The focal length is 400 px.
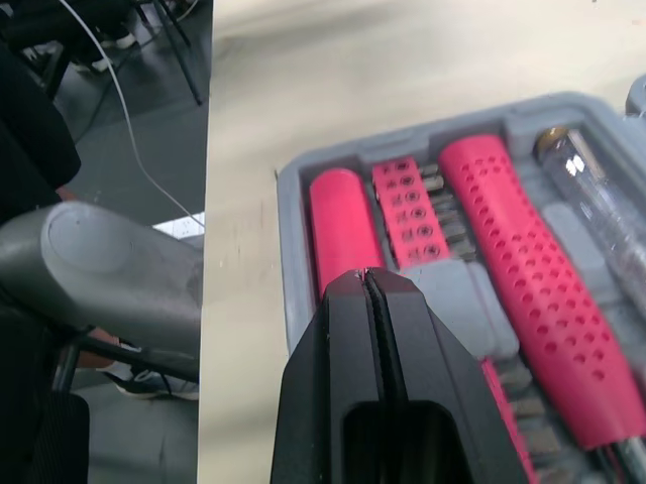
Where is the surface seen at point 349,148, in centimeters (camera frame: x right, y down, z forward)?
(1.0, -3.6, 15.1)

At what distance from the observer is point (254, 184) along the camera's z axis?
0.179m

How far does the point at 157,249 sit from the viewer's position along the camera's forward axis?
1.007 ft

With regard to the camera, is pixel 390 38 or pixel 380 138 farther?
pixel 390 38

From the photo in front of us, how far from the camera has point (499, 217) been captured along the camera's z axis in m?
0.122

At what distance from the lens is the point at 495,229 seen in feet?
0.397

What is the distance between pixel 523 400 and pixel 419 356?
2.32 inches

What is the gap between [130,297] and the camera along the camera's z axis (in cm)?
28.3

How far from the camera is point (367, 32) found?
23.6 centimetres

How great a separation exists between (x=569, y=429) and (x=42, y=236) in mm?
287

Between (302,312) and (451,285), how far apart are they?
4.5cm

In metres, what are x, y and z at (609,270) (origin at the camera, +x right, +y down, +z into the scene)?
(0.086, 0.008, 0.118)

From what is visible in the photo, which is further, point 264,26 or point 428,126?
point 264,26

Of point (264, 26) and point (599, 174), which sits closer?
point (599, 174)

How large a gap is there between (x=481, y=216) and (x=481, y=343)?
0.135 ft

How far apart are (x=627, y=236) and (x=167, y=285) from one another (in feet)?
0.921

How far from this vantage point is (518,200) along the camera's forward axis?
125 mm

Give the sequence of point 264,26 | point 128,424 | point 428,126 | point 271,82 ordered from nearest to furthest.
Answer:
point 428,126 < point 271,82 < point 264,26 < point 128,424

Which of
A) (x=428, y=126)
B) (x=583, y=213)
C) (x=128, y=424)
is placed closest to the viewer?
(x=583, y=213)

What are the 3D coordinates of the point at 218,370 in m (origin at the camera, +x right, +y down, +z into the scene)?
(-0.034, 0.041, 0.129)

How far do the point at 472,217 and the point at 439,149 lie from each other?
1.40 inches

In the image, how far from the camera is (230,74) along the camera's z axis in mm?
240

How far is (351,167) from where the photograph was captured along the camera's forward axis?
0.153 meters
